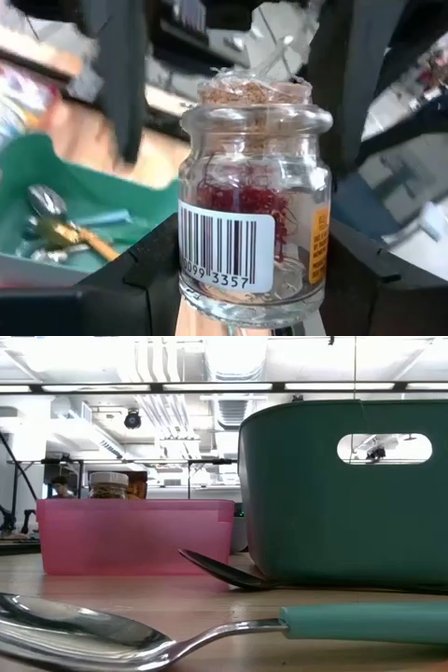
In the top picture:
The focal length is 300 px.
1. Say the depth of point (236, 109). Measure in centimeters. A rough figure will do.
It's 7 centimeters away.
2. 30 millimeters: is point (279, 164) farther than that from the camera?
Yes.
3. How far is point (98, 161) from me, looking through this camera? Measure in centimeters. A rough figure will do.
It's roughly 57 centimeters from the lens.
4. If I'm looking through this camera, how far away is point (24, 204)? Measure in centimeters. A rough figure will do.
Around 44 centimeters.
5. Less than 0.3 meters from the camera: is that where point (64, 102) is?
No.
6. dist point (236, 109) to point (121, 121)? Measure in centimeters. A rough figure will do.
Straight line: 3 centimeters.
